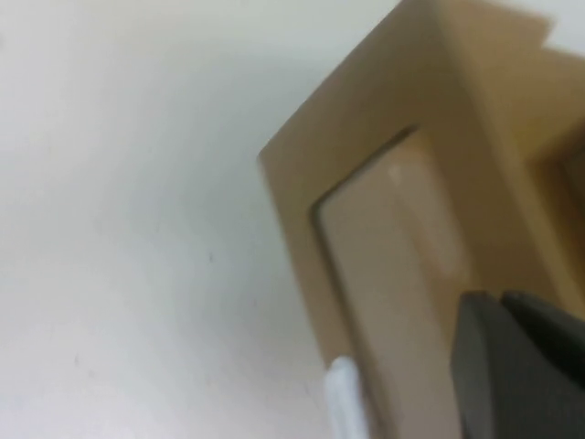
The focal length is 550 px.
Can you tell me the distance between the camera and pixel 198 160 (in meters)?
0.462

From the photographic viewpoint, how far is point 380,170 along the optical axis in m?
0.234

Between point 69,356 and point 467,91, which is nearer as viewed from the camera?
point 467,91

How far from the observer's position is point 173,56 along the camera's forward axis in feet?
1.641

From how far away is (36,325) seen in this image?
0.318 m

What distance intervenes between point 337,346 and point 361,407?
0.030 meters

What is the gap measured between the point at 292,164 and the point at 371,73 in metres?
0.066

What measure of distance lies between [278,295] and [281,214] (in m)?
0.176

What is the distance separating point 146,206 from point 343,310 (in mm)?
201

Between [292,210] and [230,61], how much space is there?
321mm

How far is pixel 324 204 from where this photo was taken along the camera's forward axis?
0.265 m

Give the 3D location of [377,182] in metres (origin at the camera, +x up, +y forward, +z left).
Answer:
(0.019, 0.237, -0.039)

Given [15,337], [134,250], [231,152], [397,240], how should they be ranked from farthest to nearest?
1. [231,152]
2. [134,250]
3. [15,337]
4. [397,240]

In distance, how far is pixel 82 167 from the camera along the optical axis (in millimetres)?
384

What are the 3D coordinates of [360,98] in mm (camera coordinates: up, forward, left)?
(55, 239, -32)

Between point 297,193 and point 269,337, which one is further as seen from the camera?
point 269,337

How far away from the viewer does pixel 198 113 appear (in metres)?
0.489

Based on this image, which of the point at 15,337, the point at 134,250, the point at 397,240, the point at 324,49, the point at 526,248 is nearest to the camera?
the point at 526,248

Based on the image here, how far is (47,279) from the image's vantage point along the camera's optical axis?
0.333m

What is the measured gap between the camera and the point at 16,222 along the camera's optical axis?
0.337m

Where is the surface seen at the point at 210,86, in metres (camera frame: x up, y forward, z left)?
(0.131, 0.518, 0.070)

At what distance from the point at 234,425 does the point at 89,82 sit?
0.273 m

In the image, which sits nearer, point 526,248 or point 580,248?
point 526,248
